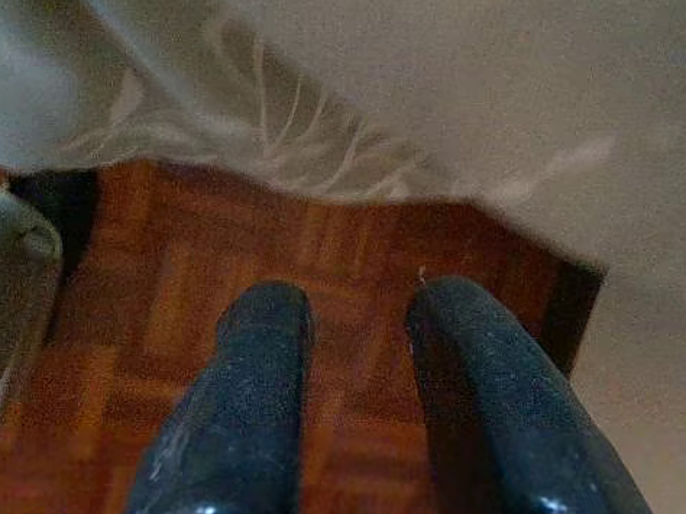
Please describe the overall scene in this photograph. Two dark, rounded gripper fingers extend from the bottom of the view over a reddish-brown wood parquet floor. Pale, draped fabric with creases and some strand-like details spans the upper part of the view, and a plain light surface occupies the right side. Part of a pale object with a rounded corner is visible at the left edge, and the image is somewhat dim and grainy.
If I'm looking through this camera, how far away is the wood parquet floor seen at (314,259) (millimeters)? 706 mm.
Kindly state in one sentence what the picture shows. The picture shows two dark gripper fingers above a reddish-brown parquet floor, with pale, creased fabric hanging across the upper part of the view.
